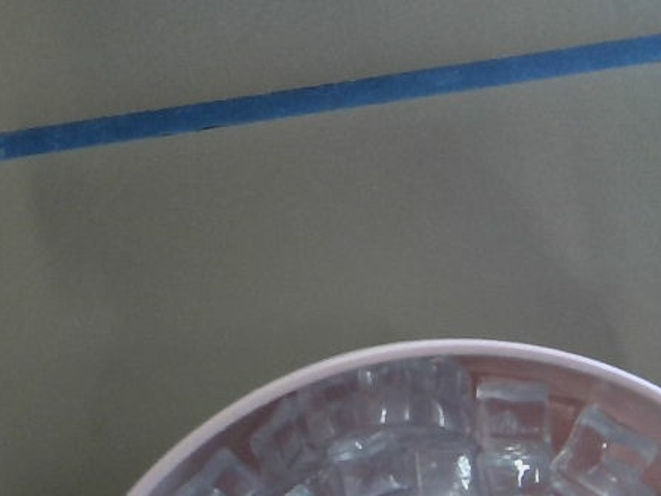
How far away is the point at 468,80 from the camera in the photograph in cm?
25.6

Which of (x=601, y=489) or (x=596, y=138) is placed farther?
(x=596, y=138)

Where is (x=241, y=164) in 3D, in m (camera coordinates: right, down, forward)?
(-0.034, -0.031, 0.255)

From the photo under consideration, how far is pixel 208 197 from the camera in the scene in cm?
25.5

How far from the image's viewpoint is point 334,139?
0.256 m

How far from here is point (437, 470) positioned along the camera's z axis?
0.682 feet

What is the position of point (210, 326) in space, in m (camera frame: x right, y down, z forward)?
(-0.045, 0.030, 0.258)

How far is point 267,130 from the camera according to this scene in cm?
25.5

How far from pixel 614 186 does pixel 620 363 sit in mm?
68

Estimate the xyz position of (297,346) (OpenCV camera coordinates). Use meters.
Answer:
(-0.013, 0.037, 0.259)

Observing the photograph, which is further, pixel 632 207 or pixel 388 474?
pixel 632 207

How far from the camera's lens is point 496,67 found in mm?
256

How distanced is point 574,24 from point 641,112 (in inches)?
1.66

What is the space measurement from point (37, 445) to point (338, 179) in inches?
5.95

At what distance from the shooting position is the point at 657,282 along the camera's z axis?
0.263 meters

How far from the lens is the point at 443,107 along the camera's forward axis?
257 millimetres

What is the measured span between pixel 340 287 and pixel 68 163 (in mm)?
112

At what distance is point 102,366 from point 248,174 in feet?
0.297

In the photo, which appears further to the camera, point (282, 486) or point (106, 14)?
point (106, 14)

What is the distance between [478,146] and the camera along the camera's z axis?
25.8cm

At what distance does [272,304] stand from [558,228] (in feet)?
0.369
